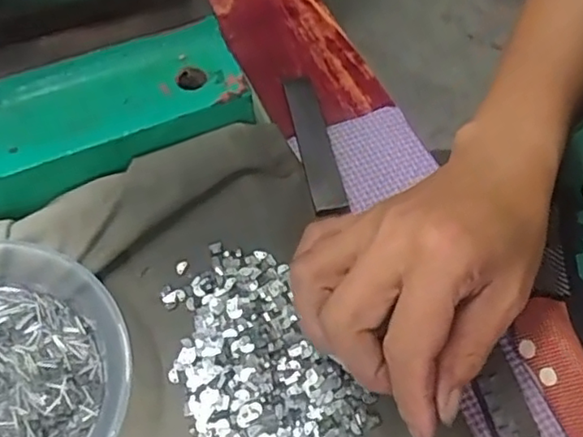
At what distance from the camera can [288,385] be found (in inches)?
10.98

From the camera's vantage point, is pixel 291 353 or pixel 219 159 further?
pixel 219 159

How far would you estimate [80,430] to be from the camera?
25.6 centimetres

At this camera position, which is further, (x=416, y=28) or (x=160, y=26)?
(x=416, y=28)

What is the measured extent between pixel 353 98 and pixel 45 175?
0.184 meters

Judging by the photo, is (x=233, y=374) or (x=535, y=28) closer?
(x=233, y=374)

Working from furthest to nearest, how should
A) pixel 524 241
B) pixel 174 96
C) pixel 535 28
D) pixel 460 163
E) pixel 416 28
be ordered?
1. pixel 416 28
2. pixel 535 28
3. pixel 174 96
4. pixel 460 163
5. pixel 524 241

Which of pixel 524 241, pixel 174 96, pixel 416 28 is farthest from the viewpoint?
pixel 416 28

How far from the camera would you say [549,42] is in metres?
0.331

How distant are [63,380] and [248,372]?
0.077 metres

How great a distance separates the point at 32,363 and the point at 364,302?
0.465ft

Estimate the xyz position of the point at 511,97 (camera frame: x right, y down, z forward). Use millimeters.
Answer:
(113, -62, 311)

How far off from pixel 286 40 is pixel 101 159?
0.158 meters

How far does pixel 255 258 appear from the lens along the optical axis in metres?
0.313

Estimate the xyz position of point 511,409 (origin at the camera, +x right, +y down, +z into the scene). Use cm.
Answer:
(9.7, 8.5, 27.1)

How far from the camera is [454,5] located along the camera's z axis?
141.9cm

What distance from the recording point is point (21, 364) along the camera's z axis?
267 millimetres

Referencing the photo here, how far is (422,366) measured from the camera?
230 mm

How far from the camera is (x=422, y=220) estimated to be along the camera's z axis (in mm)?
236

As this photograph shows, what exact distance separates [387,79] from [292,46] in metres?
0.998

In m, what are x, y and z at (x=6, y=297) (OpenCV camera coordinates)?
(-0.125, 0.035, 0.282)

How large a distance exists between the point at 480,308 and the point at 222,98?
0.521ft

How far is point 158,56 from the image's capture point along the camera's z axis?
0.316 meters
